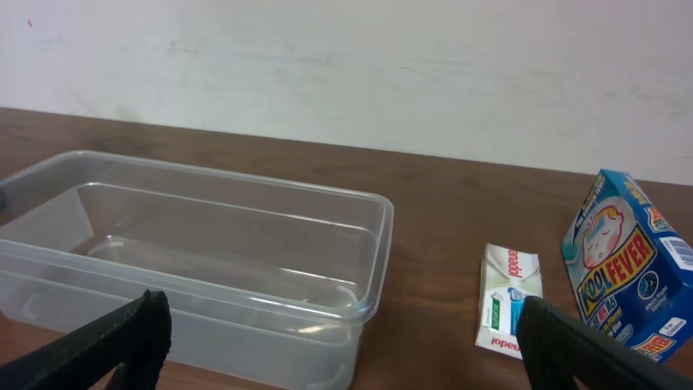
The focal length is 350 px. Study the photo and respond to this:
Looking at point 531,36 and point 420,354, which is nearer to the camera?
point 420,354

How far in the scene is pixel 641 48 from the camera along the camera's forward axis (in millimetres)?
479

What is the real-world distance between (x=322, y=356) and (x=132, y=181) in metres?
0.25

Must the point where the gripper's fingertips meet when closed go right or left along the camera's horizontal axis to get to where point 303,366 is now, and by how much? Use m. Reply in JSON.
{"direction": "left", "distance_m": 0.026}

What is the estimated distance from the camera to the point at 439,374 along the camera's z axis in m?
0.26

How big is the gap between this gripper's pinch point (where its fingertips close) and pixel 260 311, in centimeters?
11.9

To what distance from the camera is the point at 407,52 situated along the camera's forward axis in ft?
1.76

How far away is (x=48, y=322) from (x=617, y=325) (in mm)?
444

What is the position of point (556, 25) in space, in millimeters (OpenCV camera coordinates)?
(296, -234, 484)

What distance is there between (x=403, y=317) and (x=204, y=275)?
0.19 meters

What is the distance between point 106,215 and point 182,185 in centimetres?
10.8

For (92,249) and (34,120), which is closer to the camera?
(92,249)

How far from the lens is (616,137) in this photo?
0.54 m

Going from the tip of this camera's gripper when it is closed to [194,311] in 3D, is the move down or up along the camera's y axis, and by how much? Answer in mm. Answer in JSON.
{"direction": "down", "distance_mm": 38}

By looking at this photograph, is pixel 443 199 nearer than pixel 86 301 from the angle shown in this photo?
No

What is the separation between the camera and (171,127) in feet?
2.18

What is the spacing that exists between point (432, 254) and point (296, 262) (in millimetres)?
149

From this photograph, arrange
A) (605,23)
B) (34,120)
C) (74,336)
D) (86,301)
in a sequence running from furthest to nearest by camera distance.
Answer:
(34,120), (605,23), (86,301), (74,336)

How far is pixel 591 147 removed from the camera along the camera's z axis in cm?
55.6

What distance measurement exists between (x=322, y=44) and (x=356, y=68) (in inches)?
2.59

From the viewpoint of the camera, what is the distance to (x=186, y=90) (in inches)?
25.03

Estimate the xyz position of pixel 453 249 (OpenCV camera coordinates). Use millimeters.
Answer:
(123, 63, 394)

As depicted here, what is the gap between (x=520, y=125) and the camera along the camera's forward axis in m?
0.56

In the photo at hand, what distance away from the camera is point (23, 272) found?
0.807 feet

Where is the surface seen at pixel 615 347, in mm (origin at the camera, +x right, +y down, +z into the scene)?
(52, 30, 67)

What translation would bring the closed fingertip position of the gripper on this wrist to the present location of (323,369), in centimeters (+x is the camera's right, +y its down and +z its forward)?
(-1.3, 8.2, 13.6)

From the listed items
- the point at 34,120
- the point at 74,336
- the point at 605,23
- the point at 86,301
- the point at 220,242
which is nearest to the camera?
the point at 74,336
